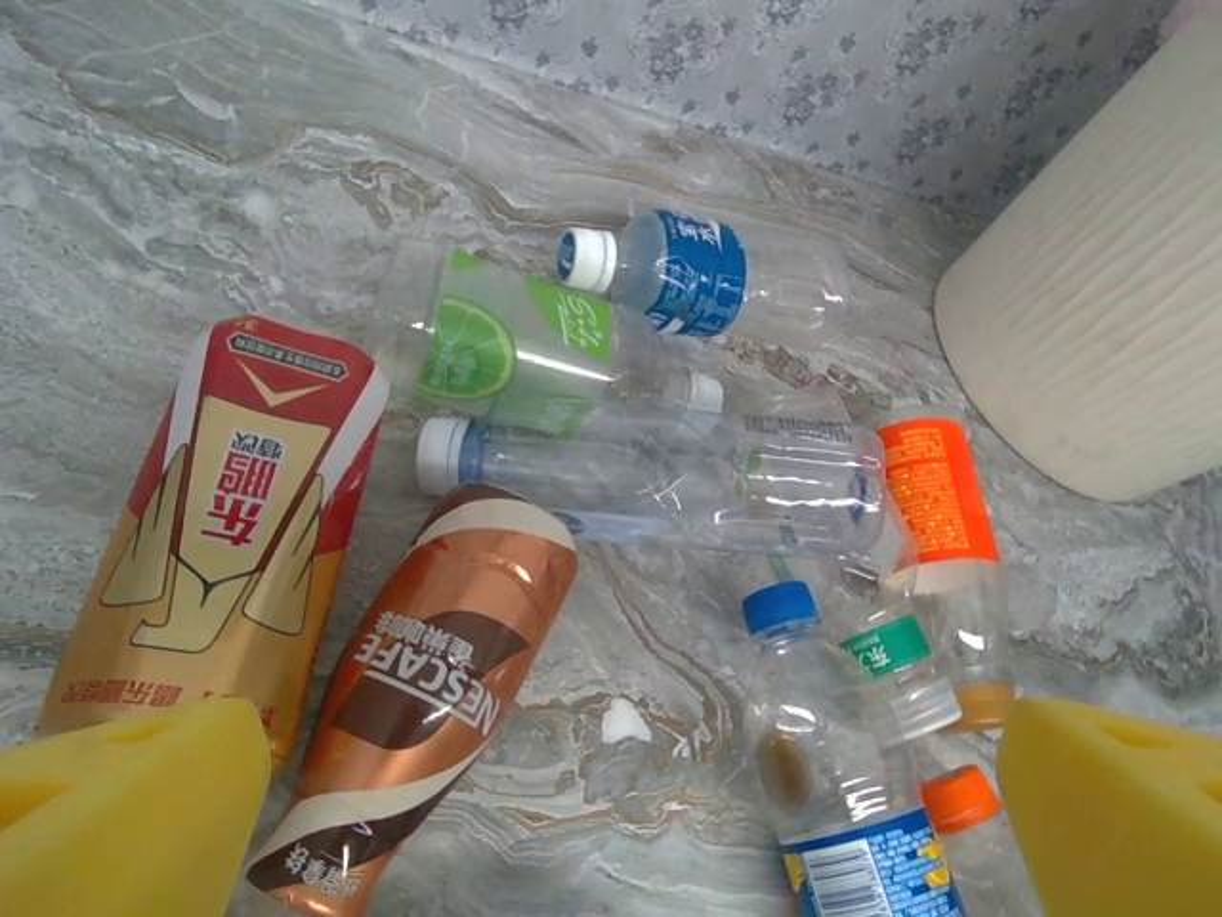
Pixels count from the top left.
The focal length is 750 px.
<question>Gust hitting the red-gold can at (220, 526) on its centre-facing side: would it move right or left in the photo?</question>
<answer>Left.</answer>
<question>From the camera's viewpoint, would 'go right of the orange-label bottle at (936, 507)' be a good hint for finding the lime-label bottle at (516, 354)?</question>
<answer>No.</answer>
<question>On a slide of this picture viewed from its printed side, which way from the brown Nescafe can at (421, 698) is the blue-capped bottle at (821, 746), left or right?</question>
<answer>Right.</answer>
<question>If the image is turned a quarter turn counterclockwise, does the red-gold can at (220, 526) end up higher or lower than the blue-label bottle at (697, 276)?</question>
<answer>Lower.</answer>
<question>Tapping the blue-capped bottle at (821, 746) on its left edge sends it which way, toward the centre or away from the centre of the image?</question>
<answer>Away from the centre.</answer>
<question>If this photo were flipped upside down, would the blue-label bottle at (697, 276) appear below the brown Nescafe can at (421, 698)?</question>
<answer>Yes.</answer>
